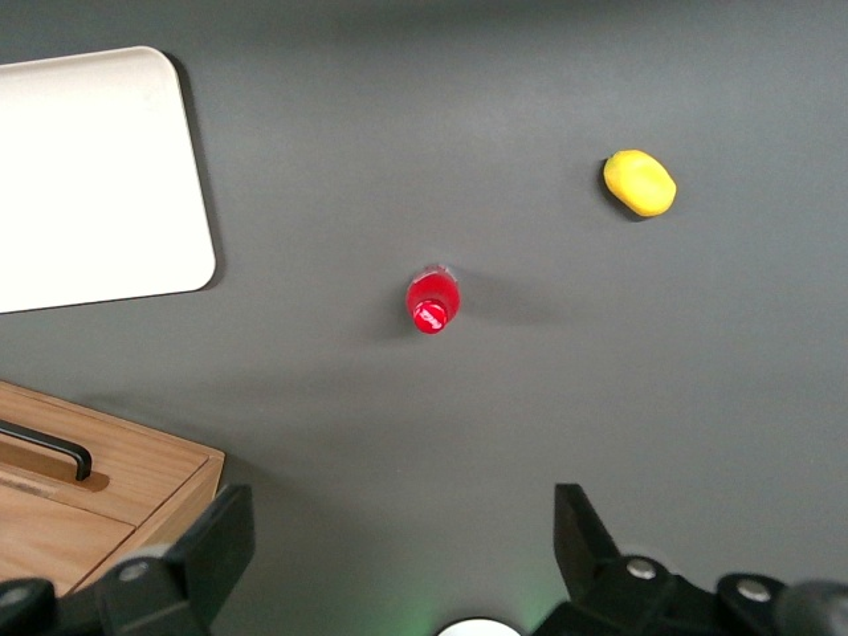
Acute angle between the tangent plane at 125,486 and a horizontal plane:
88°
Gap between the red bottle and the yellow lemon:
193 millimeters
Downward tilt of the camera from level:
79°
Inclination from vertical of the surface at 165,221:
90°
